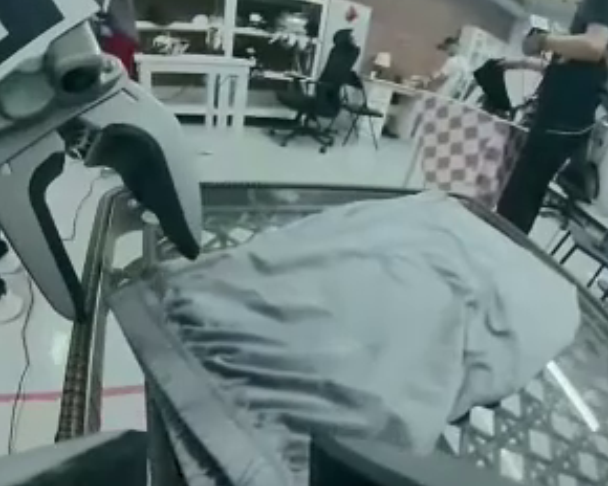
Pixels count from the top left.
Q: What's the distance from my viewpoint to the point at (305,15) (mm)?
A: I'd say 3249 mm.
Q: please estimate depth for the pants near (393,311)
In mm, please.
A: Maybe 258 mm.
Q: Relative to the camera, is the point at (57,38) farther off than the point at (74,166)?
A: no
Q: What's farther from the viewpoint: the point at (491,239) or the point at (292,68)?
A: The more distant is the point at (292,68).
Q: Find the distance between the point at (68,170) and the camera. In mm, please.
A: It's roughly 1835 mm from the lens.
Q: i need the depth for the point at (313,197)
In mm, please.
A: Estimated at 438 mm.
